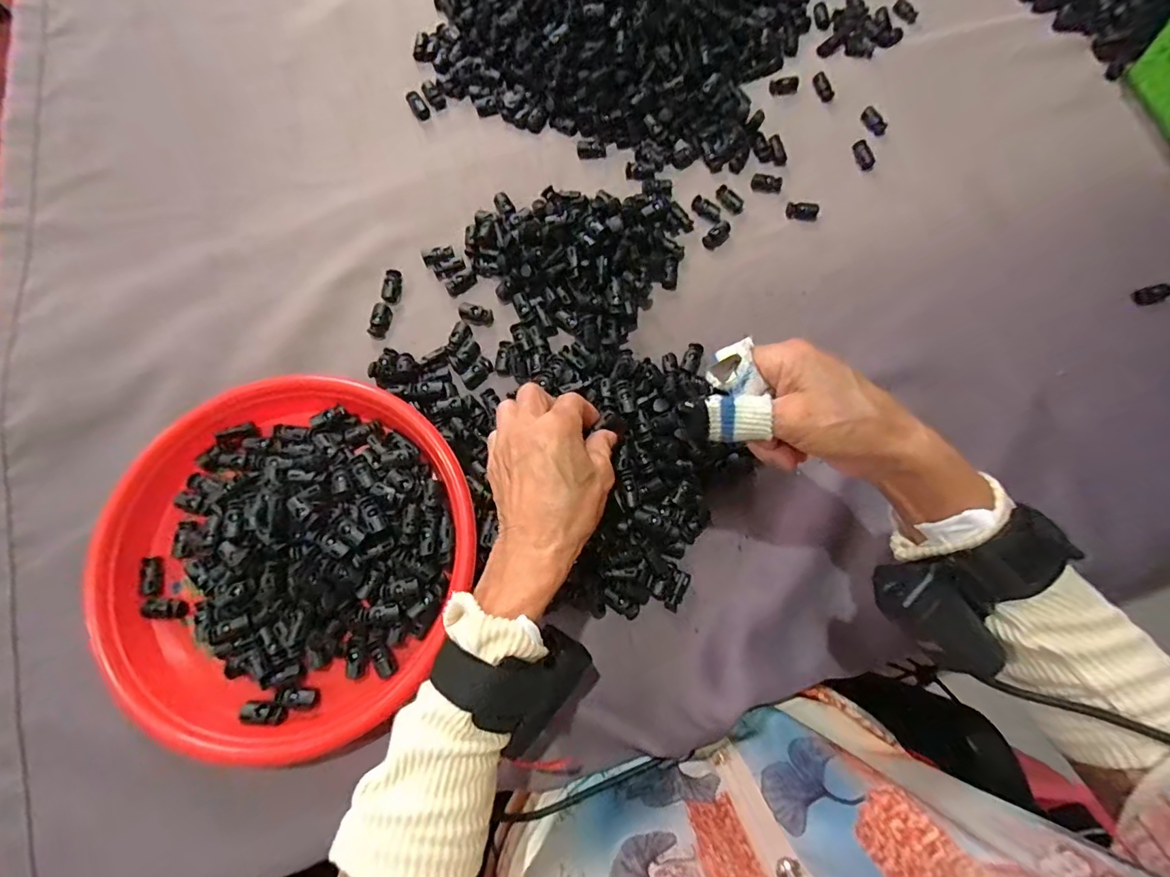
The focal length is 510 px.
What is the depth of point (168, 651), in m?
0.345
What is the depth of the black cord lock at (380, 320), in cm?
42.9
